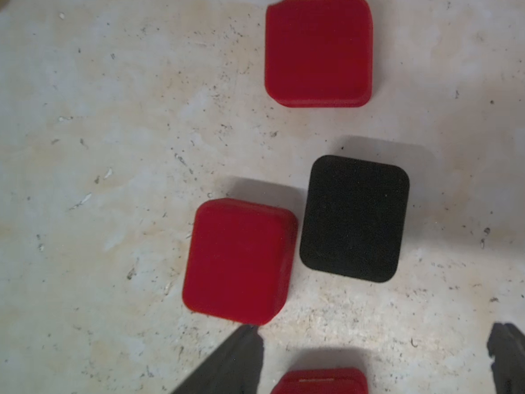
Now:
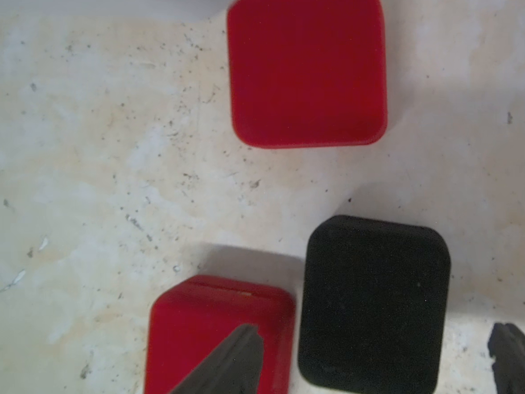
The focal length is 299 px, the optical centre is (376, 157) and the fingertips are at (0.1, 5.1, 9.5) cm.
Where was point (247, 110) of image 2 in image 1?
[275, 77]
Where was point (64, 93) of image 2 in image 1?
[135, 61]
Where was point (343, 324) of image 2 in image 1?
[333, 223]
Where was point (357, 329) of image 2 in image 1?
[342, 226]
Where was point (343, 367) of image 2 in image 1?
[332, 253]
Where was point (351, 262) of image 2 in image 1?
[341, 180]
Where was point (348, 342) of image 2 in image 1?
[336, 235]
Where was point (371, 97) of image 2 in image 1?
[360, 70]
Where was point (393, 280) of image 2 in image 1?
[369, 193]
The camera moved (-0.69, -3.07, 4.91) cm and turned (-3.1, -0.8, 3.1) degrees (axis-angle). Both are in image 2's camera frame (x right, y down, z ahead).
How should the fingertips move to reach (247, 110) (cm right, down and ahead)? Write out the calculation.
Same point in image 1: (275, 77)
Lens distortion: small, but non-square pixels can throw off triangulation
Depth ≈ 11.1 cm
Right of the camera = (x − centre x) × depth ÷ focal length = (247 − 376) × 11.1 ÷ 299 = -4.8 cm
Down from the camera = (y − centre y) × depth ÷ focal length = (110 − 157) × 11.1 ÷ 299 = -1.7 cm
From the fingertips = (right, down, depth) − fingertips = (-4.8, -1.7, 11.1) − (0.1, 5.1, 9.5) = (-4.9, -6.8, 1.6) cm
Between the fingers? no
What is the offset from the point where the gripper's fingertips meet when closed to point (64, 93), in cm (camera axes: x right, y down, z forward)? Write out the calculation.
Same point in image 1: (135, 61)
Lens distortion: small
Without the rotation = (135, 61) rotated by (3.1, 0.8, -3.1) degrees = (132, 57)
Disparity in x = 132 − 64 = 68 px
Pixels from centre = 132 − 376 = -244 px
Depth = (focal length × move right − pixels from centre × move ahead) ÷ disparity = (299 × (-0.69) − (-244) × 4.91) ÷ 68 = (-206.31 − (-1198.04)) ÷ 68 = 991.73 ÷ 68 = 14.6 cm
Right of the camera = (x − centre x) × depth ÷ focal length = (64 − 376) × 14.6 ÷ 299 = -15.2 cm
Down from the camera = (y − centre y) × depth ÷ focal length = (93 − 157) × 14.6 ÷ 299 = -3.1 cm
From the fingertips = (right, down, depth) − fingertips = (-15.2, -3.1, 14.6) − (0.1, 5.1, 9.5) = (-15.3, -8.2, 5.1) cm
Between the fingers? no
